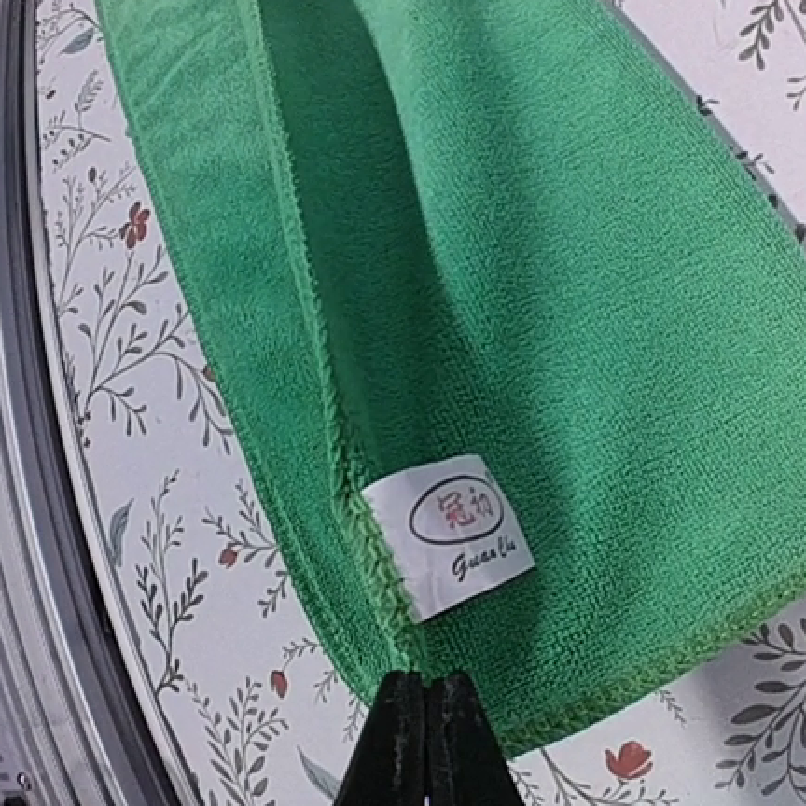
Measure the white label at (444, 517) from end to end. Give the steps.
Actual size ≈ 2.3 cm
Edges: (423, 467), (477, 594)
Size in pixels = sqrt((477 - 423)^2 + (594 - 467)^2) = 138 px
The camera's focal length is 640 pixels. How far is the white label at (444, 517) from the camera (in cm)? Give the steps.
Distance from the camera = focal length * actual size / size in pixels = 640 * 2.3 / 138 = 10.7 cm
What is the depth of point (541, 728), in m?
0.123
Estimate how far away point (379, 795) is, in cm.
6.1
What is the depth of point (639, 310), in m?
0.141
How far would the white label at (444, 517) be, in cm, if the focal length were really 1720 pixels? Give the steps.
Distance from the camera = focal length * actual size / size in pixels = 1720 * 2.3 / 138 = 28.7 cm
